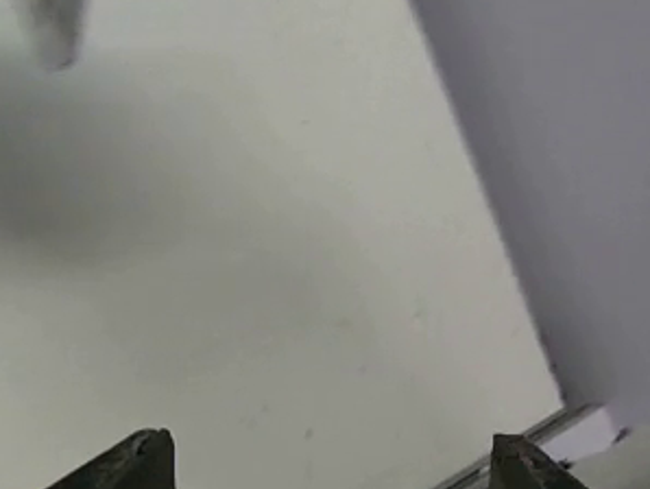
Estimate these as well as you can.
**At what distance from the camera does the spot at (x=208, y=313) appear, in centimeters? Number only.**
55.7

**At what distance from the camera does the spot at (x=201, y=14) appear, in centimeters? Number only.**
64.3

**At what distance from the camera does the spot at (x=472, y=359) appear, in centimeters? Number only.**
71.4

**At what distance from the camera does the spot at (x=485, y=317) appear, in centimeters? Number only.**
74.7

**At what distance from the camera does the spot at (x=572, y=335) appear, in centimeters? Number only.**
82.2

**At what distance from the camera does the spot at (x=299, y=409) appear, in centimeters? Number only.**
57.9

